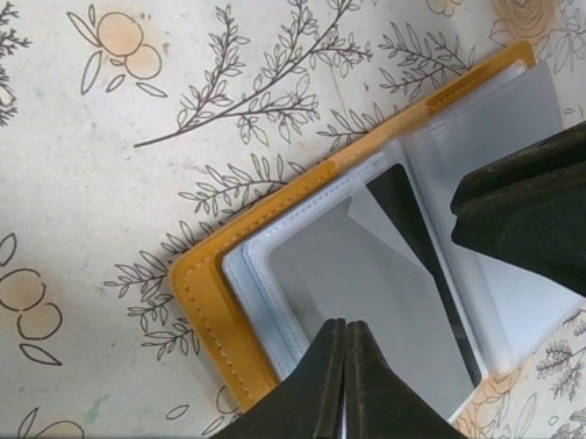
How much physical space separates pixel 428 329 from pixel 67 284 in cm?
10.5

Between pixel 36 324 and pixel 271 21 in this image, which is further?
pixel 271 21

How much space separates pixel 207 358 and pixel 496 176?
9.3 centimetres

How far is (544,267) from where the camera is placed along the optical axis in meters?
0.15

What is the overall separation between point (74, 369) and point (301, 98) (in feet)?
0.29

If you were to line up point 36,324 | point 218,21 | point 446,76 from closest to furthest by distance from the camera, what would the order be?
point 36,324 → point 218,21 → point 446,76

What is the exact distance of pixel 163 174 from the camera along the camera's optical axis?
0.15 metres

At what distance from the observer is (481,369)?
19.5 cm

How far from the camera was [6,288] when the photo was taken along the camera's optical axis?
0.421ft

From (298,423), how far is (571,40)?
0.22 meters

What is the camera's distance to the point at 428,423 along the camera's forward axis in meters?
0.08

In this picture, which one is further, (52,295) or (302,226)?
(302,226)

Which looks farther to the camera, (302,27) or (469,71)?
(469,71)

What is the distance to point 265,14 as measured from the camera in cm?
15.9

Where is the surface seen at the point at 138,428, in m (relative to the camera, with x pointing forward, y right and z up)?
(0.143, -0.037, -0.051)

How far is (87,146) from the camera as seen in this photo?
0.448ft

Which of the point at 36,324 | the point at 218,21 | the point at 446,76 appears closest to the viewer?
the point at 36,324

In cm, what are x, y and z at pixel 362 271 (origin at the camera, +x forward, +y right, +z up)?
(16.4, 2.0, -1.5)

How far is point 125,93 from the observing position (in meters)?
0.14

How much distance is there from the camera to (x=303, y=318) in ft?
0.51

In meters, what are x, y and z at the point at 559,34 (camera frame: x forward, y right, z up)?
(0.228, 0.107, 0.074)

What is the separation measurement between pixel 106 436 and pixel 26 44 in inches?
3.49

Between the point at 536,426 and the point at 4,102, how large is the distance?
0.22m
